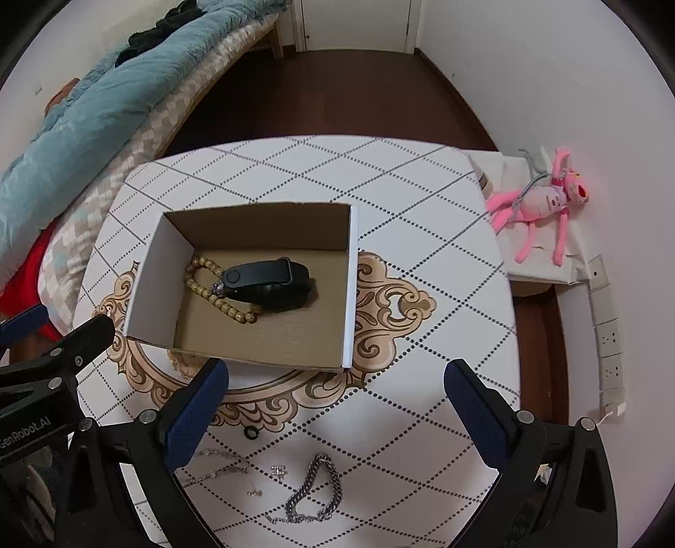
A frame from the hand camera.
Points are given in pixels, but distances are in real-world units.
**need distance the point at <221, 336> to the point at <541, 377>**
Approx. 34.3 inches

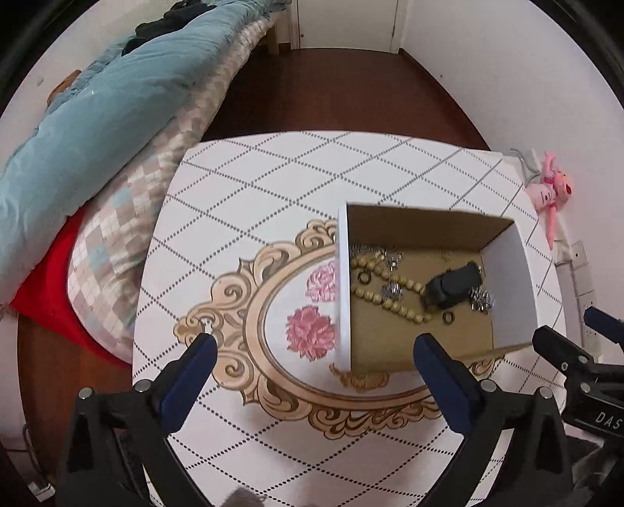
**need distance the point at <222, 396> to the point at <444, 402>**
Approx. 7.4 inches

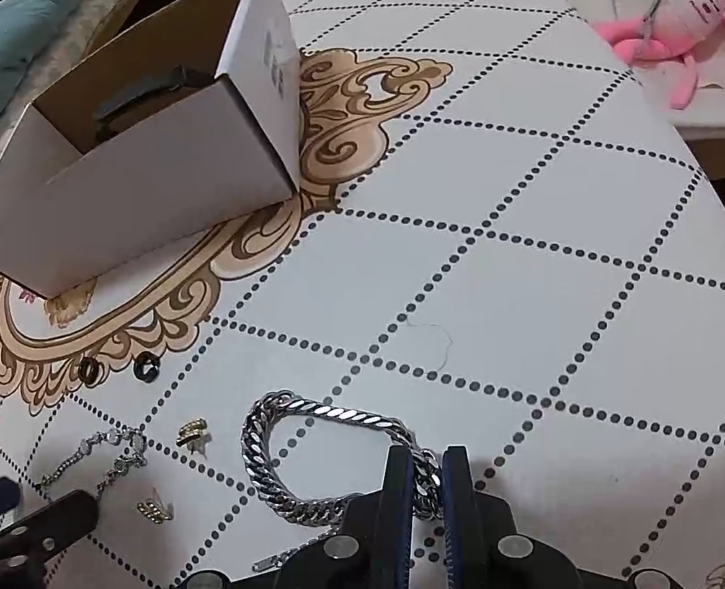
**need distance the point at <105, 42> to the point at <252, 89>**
Approx. 34.0 inches

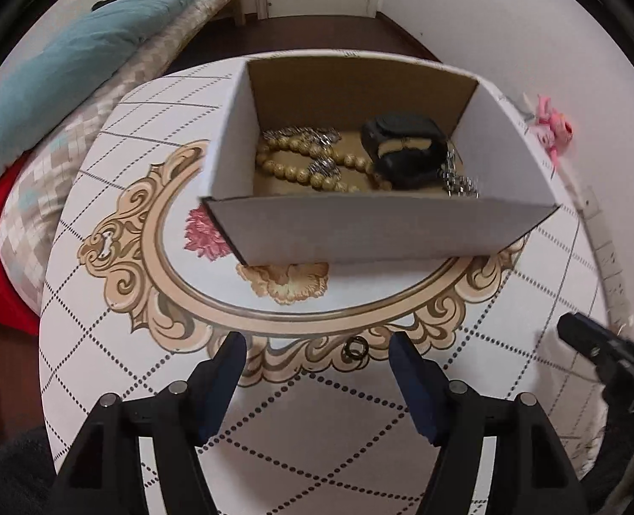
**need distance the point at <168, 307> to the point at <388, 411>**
Approx. 5.7 inches

